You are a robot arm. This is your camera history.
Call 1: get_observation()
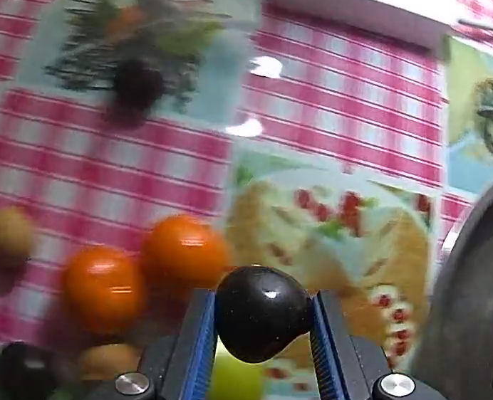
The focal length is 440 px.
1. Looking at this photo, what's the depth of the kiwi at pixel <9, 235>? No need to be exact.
Depth: 159 millimeters.
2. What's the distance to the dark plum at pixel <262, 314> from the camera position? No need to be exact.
I'd estimate 110 millimeters.
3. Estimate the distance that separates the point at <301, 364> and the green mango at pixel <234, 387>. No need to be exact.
Approximately 50 millimeters.
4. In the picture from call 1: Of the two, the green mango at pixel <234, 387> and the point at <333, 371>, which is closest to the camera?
Pretty sure it's the point at <333, 371>.
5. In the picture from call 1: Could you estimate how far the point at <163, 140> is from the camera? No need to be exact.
204 millimeters.
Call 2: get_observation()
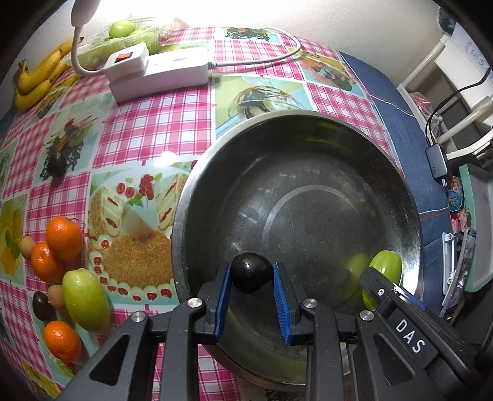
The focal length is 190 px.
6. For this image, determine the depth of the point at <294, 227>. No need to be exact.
It's about 149 millimeters away.
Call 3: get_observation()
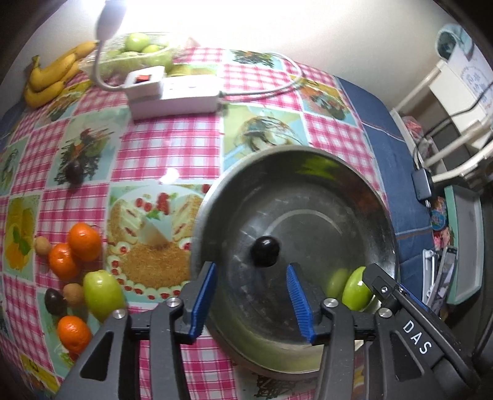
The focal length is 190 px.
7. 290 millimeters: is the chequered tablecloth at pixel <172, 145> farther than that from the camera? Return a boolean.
false
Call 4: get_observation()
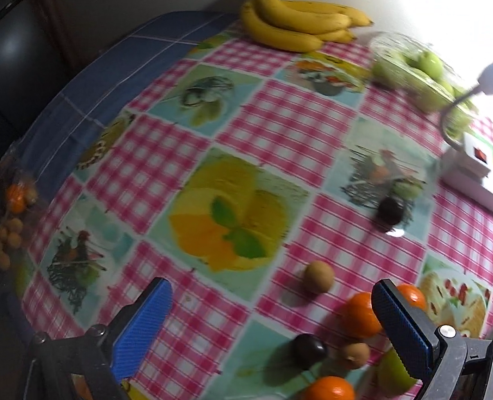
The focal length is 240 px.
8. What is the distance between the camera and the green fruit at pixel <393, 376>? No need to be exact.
Looks like 114 millimeters.
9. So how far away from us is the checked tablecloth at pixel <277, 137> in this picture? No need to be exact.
The camera is 244 millimeters from the checked tablecloth at pixel <277, 137>.
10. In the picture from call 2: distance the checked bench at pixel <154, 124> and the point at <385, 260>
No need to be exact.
Just about 243 millimeters.
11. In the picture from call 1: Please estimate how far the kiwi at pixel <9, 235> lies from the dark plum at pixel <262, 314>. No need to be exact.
Straight line: 113 millimeters.
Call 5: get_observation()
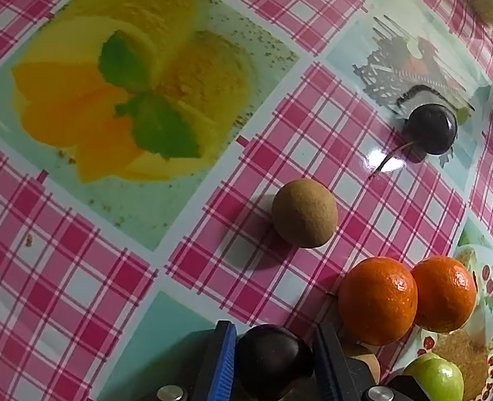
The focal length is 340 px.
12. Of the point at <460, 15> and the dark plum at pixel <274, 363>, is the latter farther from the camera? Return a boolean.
false
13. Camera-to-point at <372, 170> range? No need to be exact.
That's 151 millimeters.
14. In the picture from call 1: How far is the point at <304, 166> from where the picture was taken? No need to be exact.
The depth is 215 millimeters.
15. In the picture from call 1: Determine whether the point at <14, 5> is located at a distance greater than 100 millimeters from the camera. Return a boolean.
true
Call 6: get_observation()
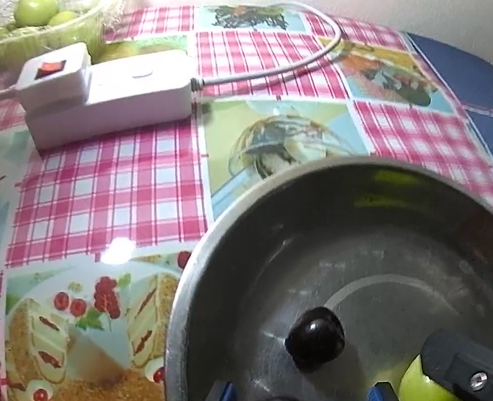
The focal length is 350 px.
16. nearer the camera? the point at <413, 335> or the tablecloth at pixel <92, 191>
Looks like the point at <413, 335>.
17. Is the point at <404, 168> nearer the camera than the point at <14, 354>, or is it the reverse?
The point at <14, 354>, by the look of it.
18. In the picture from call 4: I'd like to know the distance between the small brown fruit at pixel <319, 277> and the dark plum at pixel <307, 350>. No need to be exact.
That's roughly 55 millimeters.
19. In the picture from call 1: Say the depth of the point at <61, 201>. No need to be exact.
About 187 millimeters.
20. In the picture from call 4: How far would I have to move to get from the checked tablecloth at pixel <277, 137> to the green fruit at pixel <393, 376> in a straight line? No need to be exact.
Best guess: 244 millimeters.
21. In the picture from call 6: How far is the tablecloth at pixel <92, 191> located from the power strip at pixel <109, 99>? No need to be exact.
Around 58 millimeters.
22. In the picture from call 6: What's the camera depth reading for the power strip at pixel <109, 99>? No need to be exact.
Looks like 206 millimeters.
